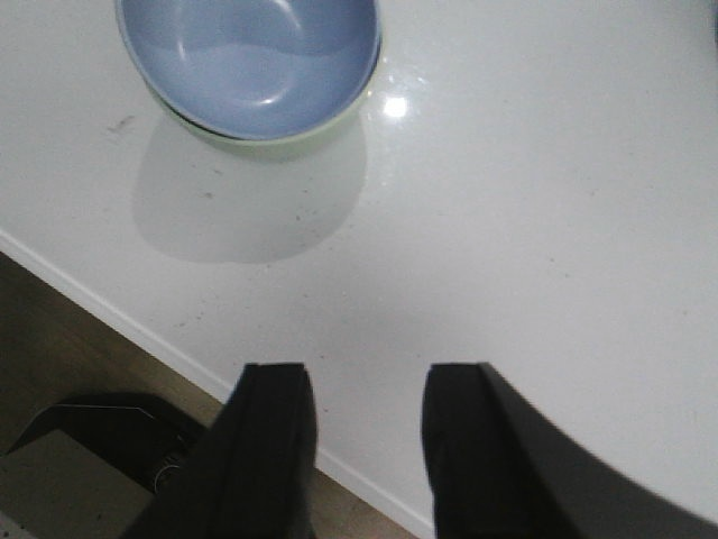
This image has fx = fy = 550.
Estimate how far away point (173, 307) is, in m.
0.32
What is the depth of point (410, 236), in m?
0.33
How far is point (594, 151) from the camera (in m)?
0.35
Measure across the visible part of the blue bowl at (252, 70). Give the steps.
Physical size ≈ 12.0 cm
Edge pixels: (139, 70), (373, 70)
Size in pixels = 373 - 139 = 234 px
